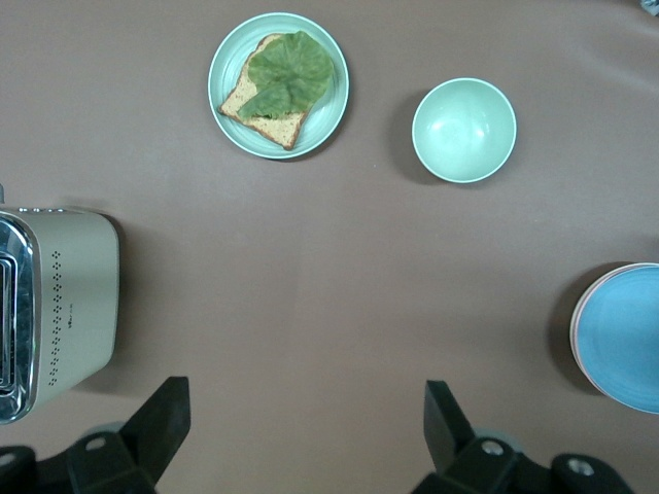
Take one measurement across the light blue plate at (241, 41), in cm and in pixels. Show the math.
True span: about 20.0 cm
Edges: (208, 85), (348, 85)
Span in pixels = 348 - 208 = 140 px
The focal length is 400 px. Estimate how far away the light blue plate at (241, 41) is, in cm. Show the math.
Depth = focal length * true span / span in pixels = 400 * 20.0 / 140 = 57.1 cm
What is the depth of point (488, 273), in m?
0.588
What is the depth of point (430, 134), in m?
0.559
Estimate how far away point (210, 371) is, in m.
0.627
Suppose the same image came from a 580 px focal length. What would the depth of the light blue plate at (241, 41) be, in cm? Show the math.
Depth = focal length * true span / span in pixels = 580 * 20.0 / 140 = 82.9 cm
